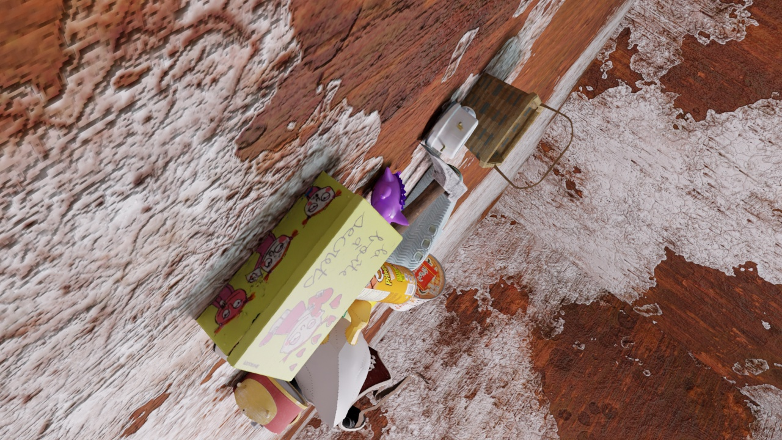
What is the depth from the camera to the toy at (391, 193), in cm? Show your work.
Opposite edges: (386, 167), (391, 223)
True span across the line of sight: about 8.3 cm
Apparent span = sqrt((391 - 386)^2 + (223 - 167)^2) = 56 px
Focal length: about 560 px
Depth = focal length * true span / apparent span = 560 * 8.3 / 56 = 83.0 cm
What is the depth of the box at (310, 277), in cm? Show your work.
Opposite edges: (365, 199), (230, 364)
True span across the line of sight: about 24.2 cm
Apparent span = sqrt((365 - 230)^2 + (364 - 199)^2) = 213 px
Depth = focal length * true span / apparent span = 560 * 24.2 / 213 = 63.6 cm
